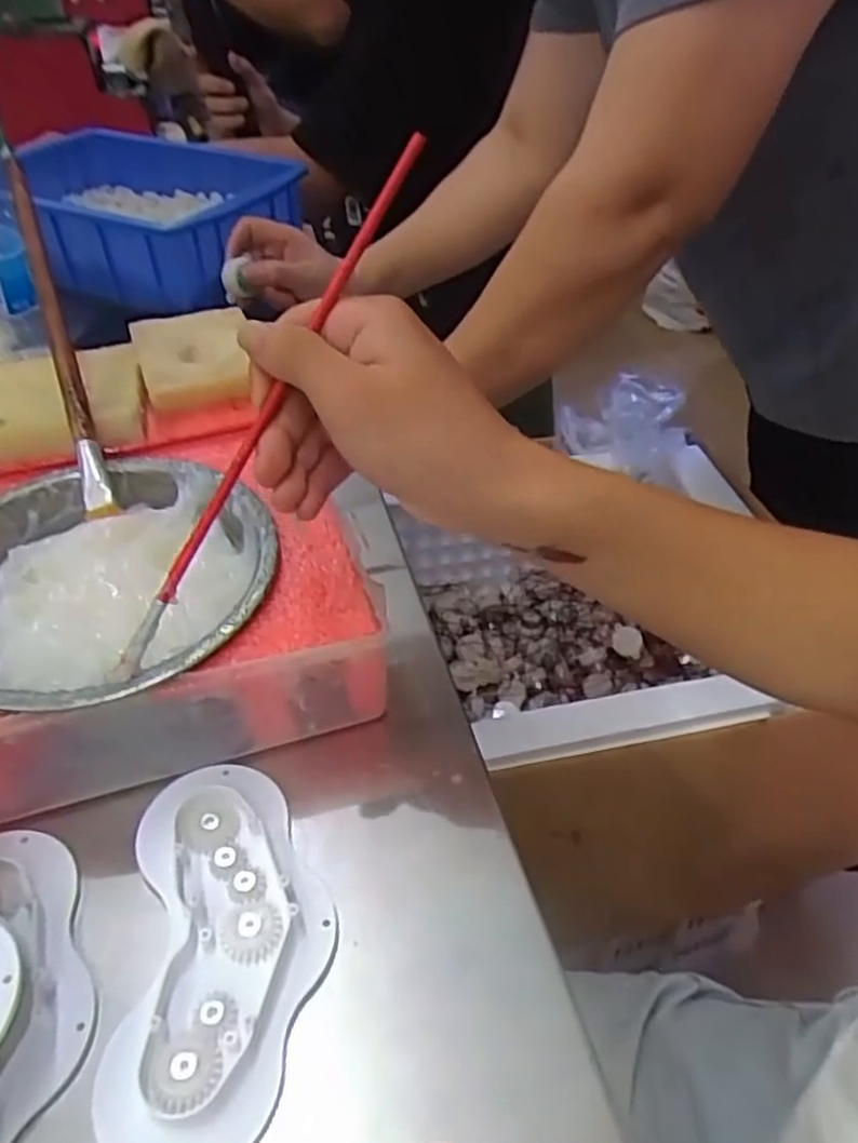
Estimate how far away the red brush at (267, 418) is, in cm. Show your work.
Edge pixels: (422, 134), (122, 680)
True size parallel to the image plane: about 25.1 cm
Size in the image = sqrt((422 - 122)^2 + (680 - 134)^2) = 623 px
Focal length: about 780 px
Distance from the camera = focal length * true size / size in the image = 780 * 25.1 / 623 = 31.4 cm
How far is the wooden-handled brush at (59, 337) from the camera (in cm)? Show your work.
Edge pixels: (12, 151), (99, 517)
True size parallel to the image plane: about 21.0 cm
Size in the image = sqrt((99 - 12)^2 + (517 - 151)^2) = 376 px
Distance from the camera = focal length * true size / size in the image = 780 * 21.0 / 376 = 43.6 cm
